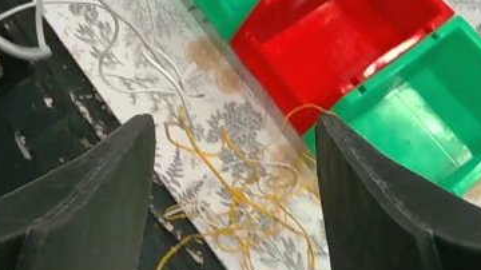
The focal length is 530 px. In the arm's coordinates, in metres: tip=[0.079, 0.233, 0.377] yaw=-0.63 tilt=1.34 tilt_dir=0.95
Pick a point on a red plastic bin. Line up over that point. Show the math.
Red plastic bin: at (326, 30)
Spot straight below the gripper: (248, 260)
Gap right in the image ≈ 0.085 m
Gap up in the image ≈ 0.233 m
Image right, in the arm's axes = (cos(yaw), sin(yaw)) = (cos(-0.63), sin(-0.63)) = (0.808, -0.589)
Image up, in the arm's axes = (-sin(yaw), cos(yaw)) = (0.589, 0.808)
Move = gap right × image right + gap up × image up = 0.085 × (0.808, -0.589) + 0.233 × (0.589, 0.808) = (0.206, 0.138) m
Goal = tip + move = (0.079, 0.233) + (0.206, 0.138) = (0.285, 0.371) m
Length of the move = √(0.206² + 0.138²) = 0.248 m
Already lined up (within 0.02 m)? 0.248 ≥ 0.02, so no
